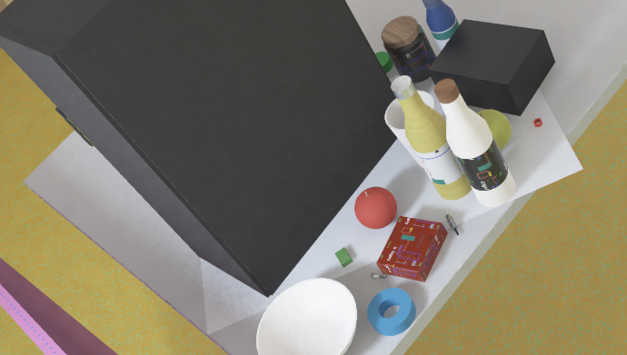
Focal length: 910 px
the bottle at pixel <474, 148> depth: 4.1 ft.
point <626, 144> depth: 8.0 ft.
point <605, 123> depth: 8.2 ft.
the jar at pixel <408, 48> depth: 5.0 ft.
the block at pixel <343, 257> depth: 4.6 ft.
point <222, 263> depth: 4.8 ft.
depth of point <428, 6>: 4.9 ft.
